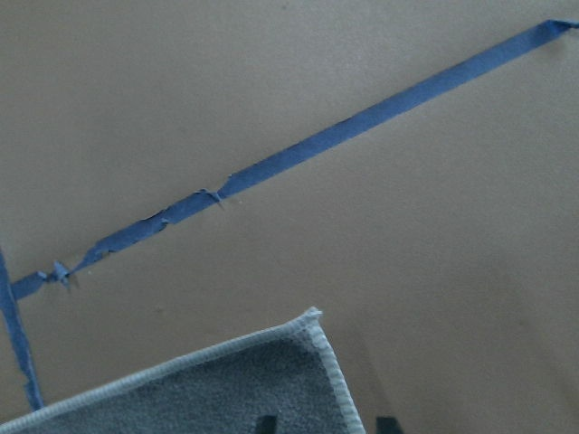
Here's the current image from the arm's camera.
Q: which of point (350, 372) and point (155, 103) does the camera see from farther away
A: point (155, 103)
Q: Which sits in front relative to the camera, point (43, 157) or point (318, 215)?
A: point (318, 215)
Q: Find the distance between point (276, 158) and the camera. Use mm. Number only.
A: 213
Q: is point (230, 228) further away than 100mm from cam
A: yes
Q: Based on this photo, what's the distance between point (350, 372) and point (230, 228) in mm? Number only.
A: 90
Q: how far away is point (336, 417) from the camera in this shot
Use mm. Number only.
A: 189
